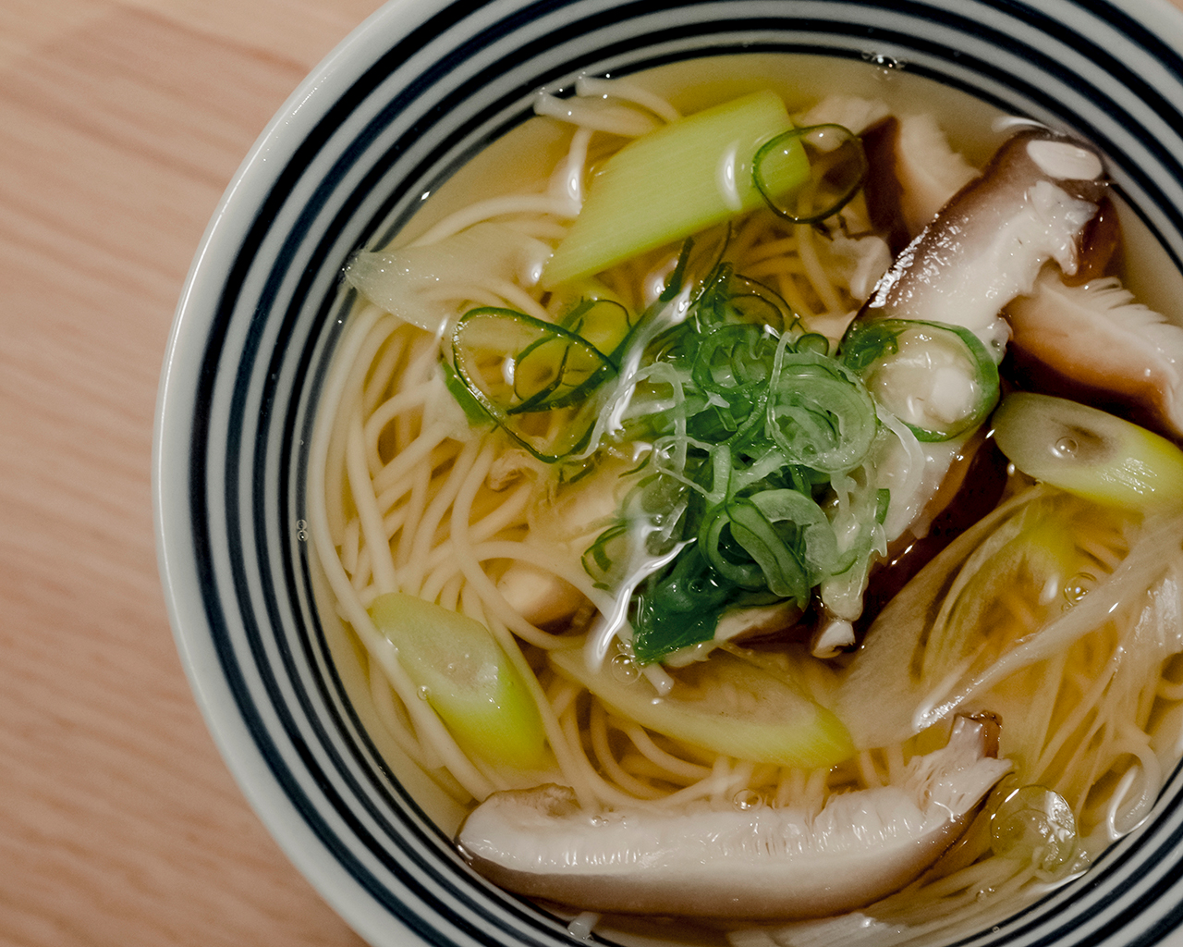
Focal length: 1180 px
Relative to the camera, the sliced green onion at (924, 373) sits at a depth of 0.14 m.
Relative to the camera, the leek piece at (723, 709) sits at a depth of 0.14 m.
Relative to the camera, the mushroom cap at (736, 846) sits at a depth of 0.13 m.
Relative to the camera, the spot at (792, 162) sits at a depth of 0.14 m.
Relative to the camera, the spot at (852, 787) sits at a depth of 0.14 m.
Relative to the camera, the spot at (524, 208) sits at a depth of 0.14 m.
